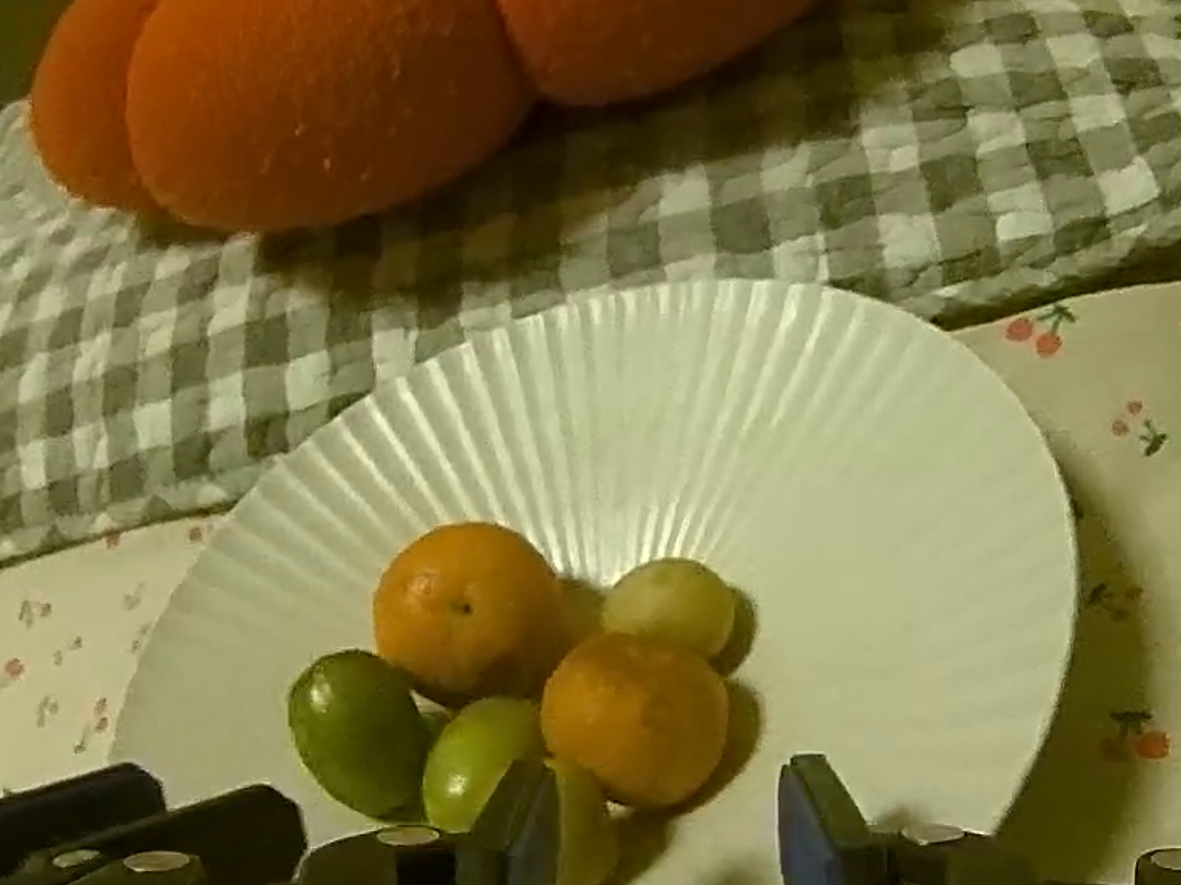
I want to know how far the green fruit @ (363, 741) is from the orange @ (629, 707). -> 5.9 centimeters
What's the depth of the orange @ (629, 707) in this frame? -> 21.2 centimeters
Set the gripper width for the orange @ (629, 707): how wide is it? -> 3.6 centimeters
